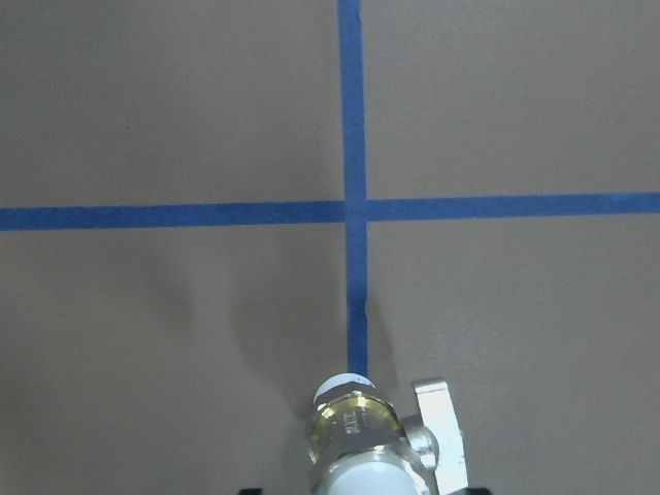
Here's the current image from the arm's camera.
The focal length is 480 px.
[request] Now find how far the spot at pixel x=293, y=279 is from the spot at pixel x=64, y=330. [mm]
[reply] The actual distance between the spot at pixel x=64, y=330 and the spot at pixel x=293, y=279 is close to 108 mm.
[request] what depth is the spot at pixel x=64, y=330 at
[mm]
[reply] In this image, the depth of the spot at pixel x=64, y=330 is roughly 220 mm.
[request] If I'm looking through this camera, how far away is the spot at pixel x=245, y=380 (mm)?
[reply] The distance between the lens and the spot at pixel x=245, y=380 is 229 mm.
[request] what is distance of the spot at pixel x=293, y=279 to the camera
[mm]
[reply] The spot at pixel x=293, y=279 lies at roughly 223 mm from the camera.
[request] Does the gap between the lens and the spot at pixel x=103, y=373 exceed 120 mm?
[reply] Yes.
